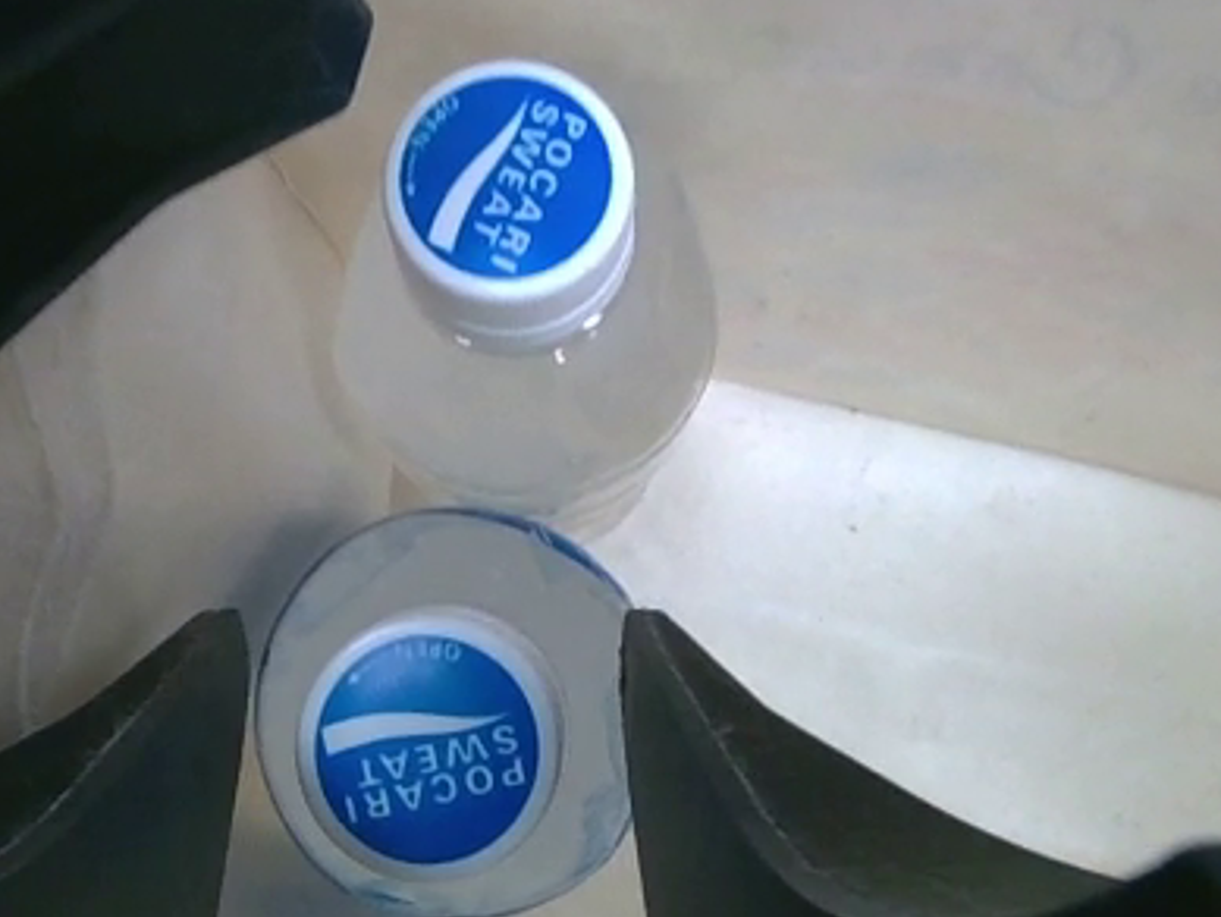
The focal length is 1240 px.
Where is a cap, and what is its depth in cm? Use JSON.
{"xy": [510, 158], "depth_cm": 13.9}
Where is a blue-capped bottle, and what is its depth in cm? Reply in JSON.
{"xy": [528, 290], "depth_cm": 13.9}
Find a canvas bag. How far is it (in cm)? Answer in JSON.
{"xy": [1068, 488], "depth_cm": 33.3}
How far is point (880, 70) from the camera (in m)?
0.165
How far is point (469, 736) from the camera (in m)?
0.134
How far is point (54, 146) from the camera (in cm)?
9.4
